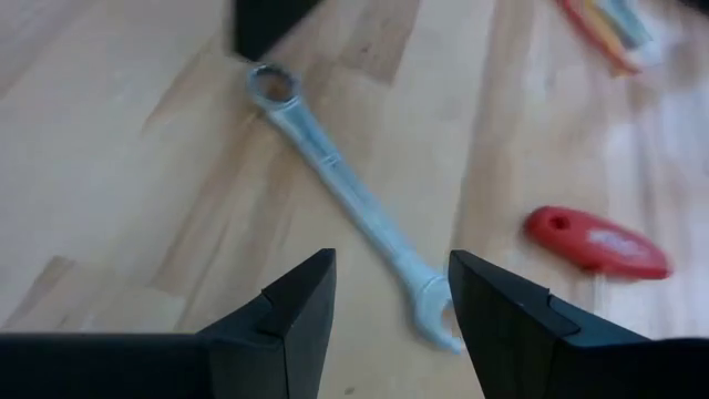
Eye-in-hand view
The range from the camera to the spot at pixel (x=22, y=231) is 11.6 cm.
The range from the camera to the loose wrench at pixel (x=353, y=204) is 15.4 cm.
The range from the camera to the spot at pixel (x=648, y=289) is 18.6 cm.
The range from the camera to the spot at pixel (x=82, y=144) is 13.0 cm.
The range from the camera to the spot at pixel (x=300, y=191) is 14.9 cm.
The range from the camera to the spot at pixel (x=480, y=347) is 8.3 cm.
